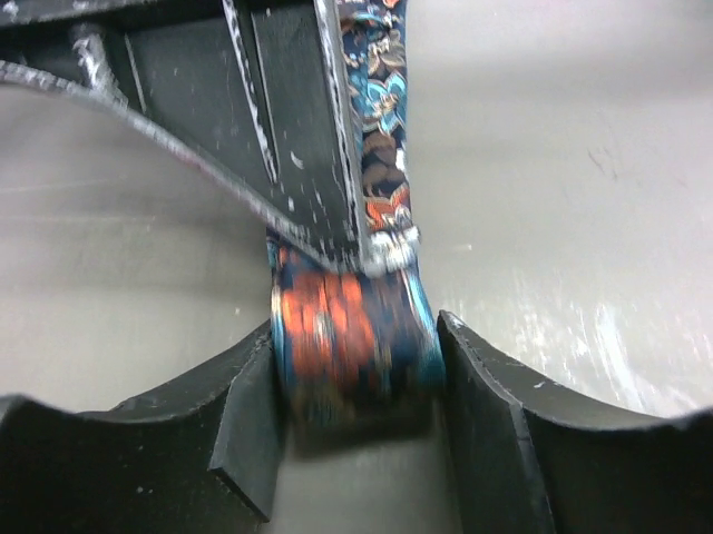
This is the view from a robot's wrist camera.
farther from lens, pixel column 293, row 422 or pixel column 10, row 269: pixel column 10, row 269
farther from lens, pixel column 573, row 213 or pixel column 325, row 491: pixel column 573, row 213
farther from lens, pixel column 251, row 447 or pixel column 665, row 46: pixel column 665, row 46
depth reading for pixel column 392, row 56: 16.9cm
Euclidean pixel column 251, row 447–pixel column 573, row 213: 14.8cm
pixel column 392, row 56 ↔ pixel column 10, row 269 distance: 16.8cm
